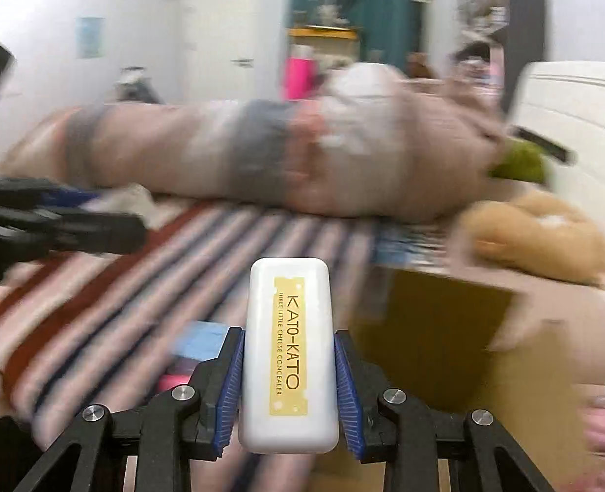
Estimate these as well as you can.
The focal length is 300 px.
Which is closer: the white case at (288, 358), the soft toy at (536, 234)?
white case
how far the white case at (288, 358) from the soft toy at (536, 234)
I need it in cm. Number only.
49.4
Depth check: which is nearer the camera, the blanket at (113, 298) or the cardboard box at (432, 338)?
cardboard box
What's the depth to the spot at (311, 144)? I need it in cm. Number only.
63.6
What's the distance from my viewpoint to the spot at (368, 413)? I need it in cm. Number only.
7.0
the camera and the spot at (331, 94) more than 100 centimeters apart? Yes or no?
no
